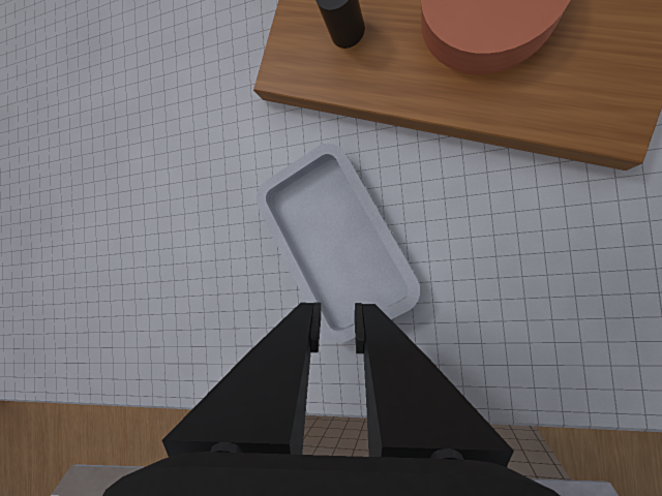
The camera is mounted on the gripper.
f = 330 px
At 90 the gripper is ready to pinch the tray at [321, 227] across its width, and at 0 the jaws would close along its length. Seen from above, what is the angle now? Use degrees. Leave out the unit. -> 60
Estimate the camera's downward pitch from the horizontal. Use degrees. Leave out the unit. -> 74
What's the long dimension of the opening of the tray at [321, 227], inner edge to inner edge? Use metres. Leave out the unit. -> 0.07
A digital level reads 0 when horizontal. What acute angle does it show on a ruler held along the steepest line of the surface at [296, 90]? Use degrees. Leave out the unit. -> 0
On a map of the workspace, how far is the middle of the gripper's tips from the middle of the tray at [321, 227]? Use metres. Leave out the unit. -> 0.03
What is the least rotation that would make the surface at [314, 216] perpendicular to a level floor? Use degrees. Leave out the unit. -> 90
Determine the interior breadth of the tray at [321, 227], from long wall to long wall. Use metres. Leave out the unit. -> 0.04
